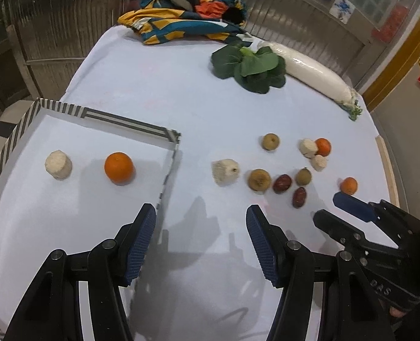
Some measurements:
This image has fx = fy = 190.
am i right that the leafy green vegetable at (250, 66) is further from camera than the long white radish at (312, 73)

No

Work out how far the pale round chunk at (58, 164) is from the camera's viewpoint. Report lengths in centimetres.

I'd say 15.9 centimetres.

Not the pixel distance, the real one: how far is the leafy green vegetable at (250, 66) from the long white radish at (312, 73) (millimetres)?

~190 millimetres

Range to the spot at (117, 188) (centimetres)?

Close to 18.8 centimetres.

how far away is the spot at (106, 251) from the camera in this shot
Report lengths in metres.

Estimated at 0.069 metres.

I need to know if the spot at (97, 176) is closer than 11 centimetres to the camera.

No

